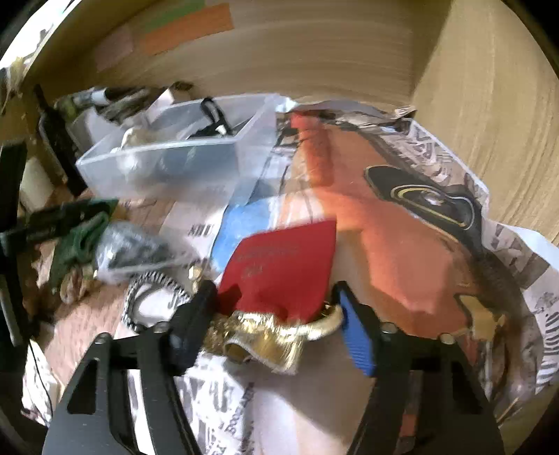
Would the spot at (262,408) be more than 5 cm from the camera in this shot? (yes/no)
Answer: Yes.
